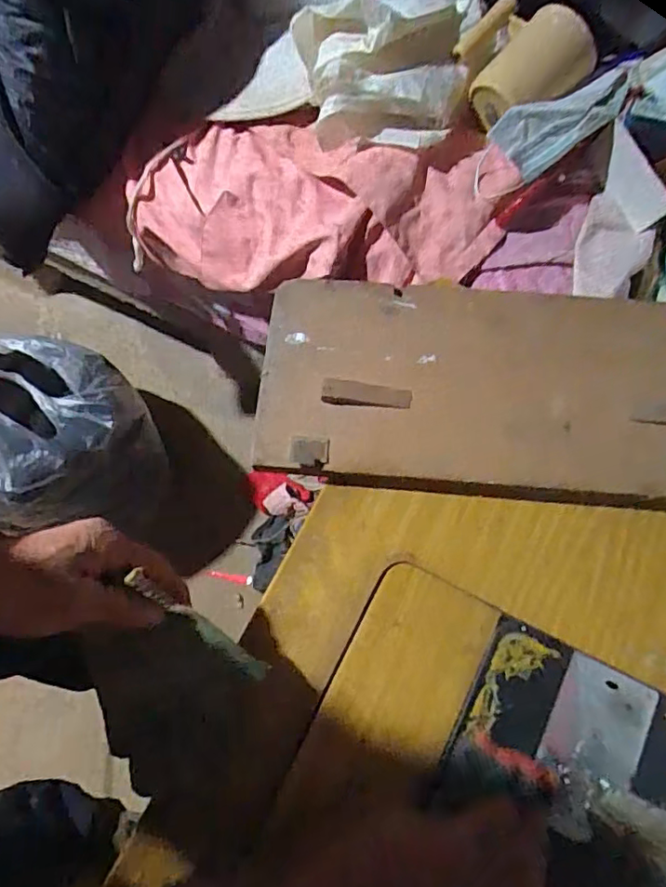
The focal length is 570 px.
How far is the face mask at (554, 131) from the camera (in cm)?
61.4
